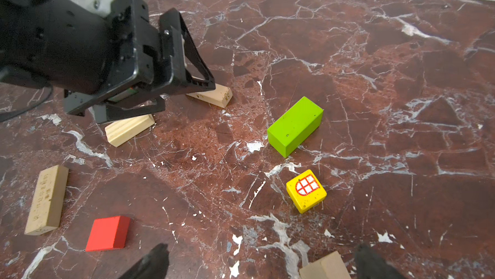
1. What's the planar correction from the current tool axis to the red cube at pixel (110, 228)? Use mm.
155 millimeters left; 74 millimeters down
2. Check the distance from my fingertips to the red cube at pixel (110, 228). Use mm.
Approx. 190 millimeters
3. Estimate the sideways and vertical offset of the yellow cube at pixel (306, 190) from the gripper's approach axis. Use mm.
48 millimeters right; 31 millimeters down
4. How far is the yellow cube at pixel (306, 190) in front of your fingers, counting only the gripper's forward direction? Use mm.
Approx. 84 millimeters
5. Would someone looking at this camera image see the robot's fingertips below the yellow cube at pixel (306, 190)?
Yes
